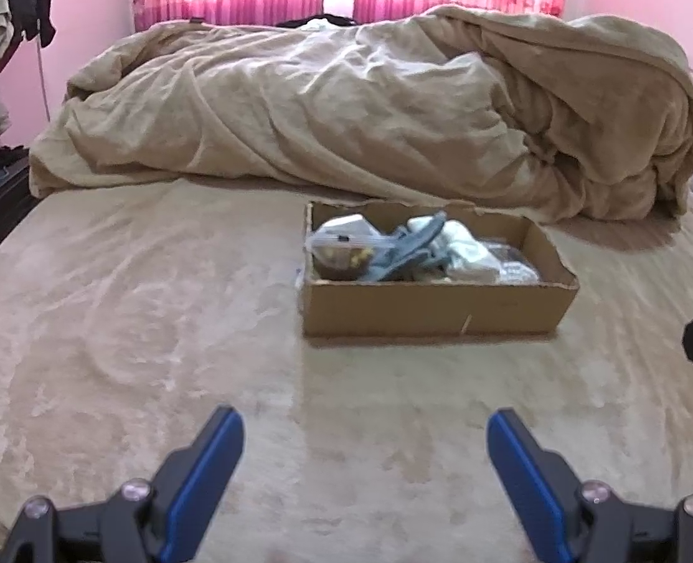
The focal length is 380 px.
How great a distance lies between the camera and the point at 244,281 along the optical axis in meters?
0.385

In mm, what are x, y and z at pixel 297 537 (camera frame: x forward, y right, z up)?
(210, -34, -168)

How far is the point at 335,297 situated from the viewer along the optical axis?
294mm

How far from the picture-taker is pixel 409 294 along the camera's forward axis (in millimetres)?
296

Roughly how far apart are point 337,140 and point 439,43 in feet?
1.016

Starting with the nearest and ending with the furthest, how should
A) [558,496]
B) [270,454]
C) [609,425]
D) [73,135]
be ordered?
[558,496]
[270,454]
[609,425]
[73,135]

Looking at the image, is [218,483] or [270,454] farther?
[270,454]

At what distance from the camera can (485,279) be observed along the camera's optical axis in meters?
0.320

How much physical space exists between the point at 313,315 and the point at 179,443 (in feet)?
0.485

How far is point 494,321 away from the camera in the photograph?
13.00 inches

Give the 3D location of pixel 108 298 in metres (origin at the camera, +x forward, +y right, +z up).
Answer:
(0.351, -0.253, -0.012)

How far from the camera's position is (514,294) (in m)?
0.306

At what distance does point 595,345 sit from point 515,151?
0.288 meters

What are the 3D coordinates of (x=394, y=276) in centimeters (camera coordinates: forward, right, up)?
(31.2, 3.9, 0.4)

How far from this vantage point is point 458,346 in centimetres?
33.3

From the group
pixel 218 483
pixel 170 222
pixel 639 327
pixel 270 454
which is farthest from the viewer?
pixel 170 222

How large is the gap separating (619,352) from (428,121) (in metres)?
0.366

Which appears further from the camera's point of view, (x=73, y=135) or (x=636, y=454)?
(x=73, y=135)

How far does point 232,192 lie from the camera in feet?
1.738

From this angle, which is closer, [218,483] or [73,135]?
[218,483]

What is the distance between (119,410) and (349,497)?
196 millimetres

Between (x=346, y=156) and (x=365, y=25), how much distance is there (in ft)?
1.317

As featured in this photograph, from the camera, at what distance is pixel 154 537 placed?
0.199 feet
